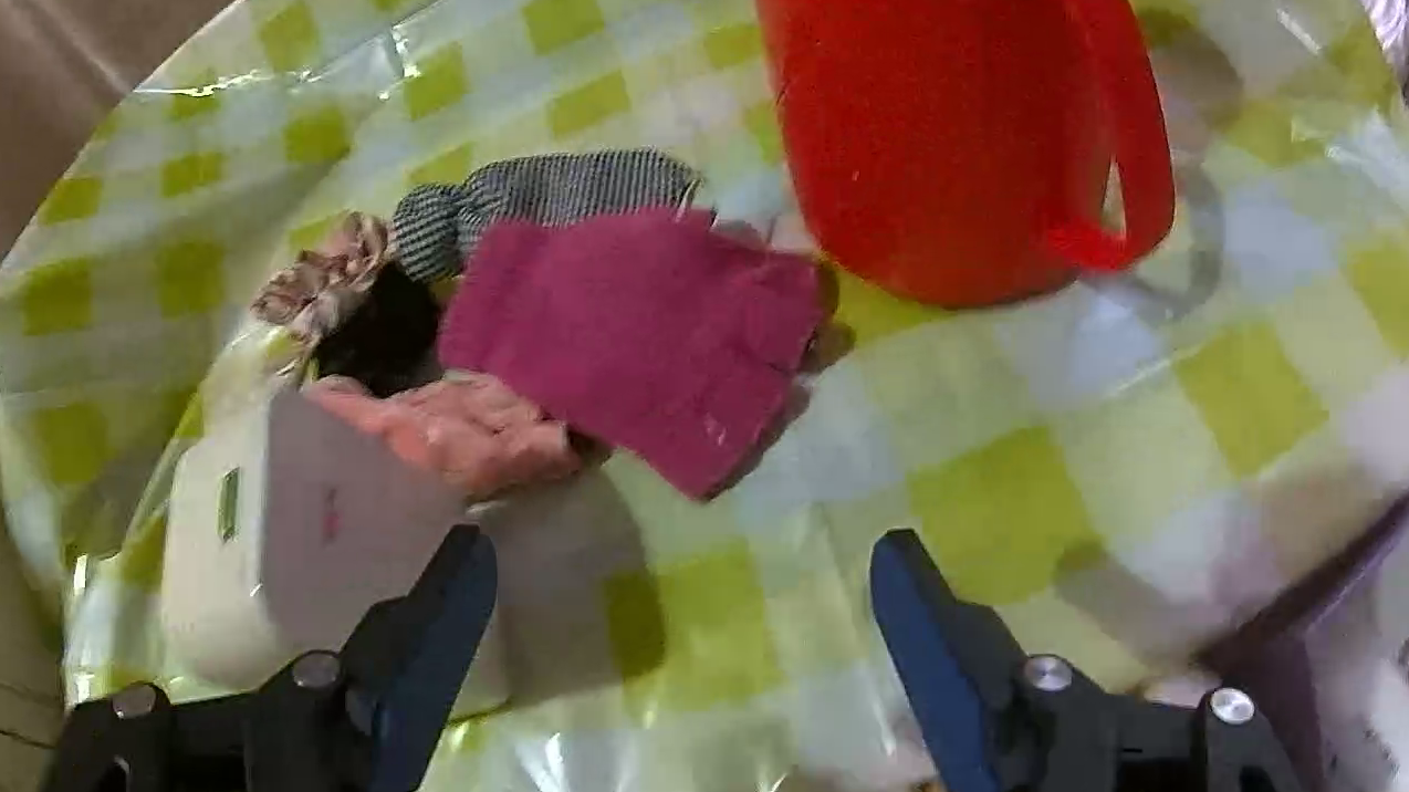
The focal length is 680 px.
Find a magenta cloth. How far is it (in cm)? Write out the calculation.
Location: (642, 342)
Endpoints: (579, 434), (699, 209)
Apparent span = sqrt((699 - 579)^2 + (434 - 209)^2) = 255 px
Physical span ≈ 10.0 cm
Distance from the camera = focal length * physical span / apparent span = 680 * 10.0 / 255 = 26.7 cm
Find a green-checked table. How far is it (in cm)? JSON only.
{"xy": [1006, 465], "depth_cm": 20.9}
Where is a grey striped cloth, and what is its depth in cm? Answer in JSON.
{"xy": [542, 198], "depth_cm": 32.1}
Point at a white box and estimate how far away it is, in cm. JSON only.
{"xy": [321, 540], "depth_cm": 15.9}
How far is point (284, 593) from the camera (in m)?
0.140
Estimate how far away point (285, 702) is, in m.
0.064
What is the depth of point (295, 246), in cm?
45.0
